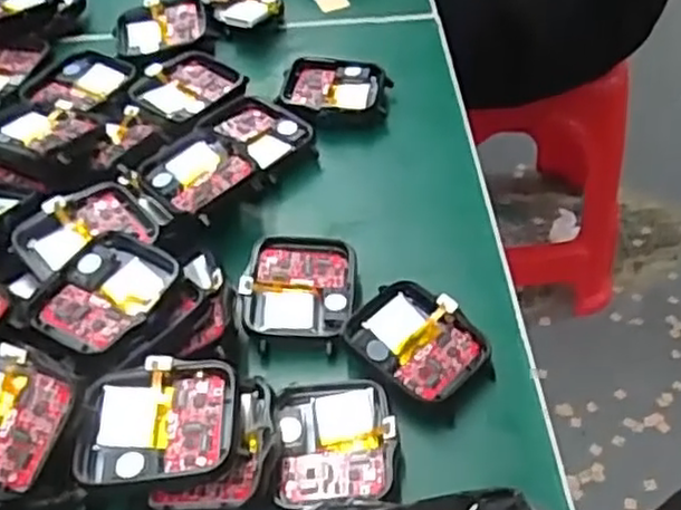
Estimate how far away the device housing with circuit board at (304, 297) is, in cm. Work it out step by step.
Edge pixels: (237, 296), (358, 296)
Real span ~ 4.2 cm
Span in pixels = 358 - 237 = 121 px
Focal length ~ 760 px
Depth = focal length * real span / span in pixels = 760 * 4.2 / 121 = 26.4 cm
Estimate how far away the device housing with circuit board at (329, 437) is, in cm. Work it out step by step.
Edge pixels: (339, 384), (339, 502)
Real span ~ 3.5 cm
Span in pixels = 502 - 384 = 118 px
Depth = focal length * real span / span in pixels = 760 * 3.5 / 118 = 22.5 cm
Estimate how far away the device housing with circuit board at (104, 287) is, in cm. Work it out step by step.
Edge pixels: (154, 246), (57, 346)
Real span ~ 4.4 cm
Span in pixels = sqrt((154 - 57)**2 + (346 - 246)**2) = 139 px
Depth = focal length * real span / span in pixels = 760 * 4.4 / 139 = 24.1 cm
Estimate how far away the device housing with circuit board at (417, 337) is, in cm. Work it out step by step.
Edge pixels: (375, 297), (465, 388)
Real span ~ 4.2 cm
Span in pixels = sqrt((465 - 375)**2 + (388 - 297)**2) = 128 px
Depth = focal length * real span / span in pixels = 760 * 4.2 / 128 = 24.9 cm
